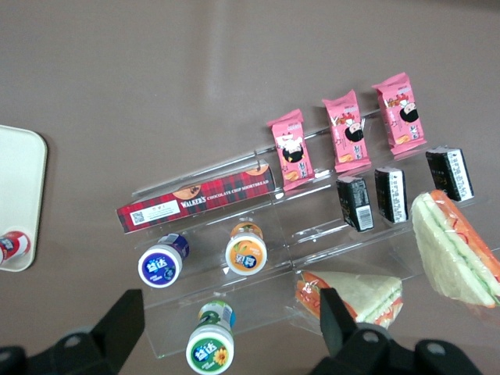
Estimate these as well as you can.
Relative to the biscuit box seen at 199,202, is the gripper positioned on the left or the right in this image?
Right.
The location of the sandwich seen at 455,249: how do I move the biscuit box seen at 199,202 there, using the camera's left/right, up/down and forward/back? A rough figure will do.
Right 32 cm, down 5 cm, back 9 cm.
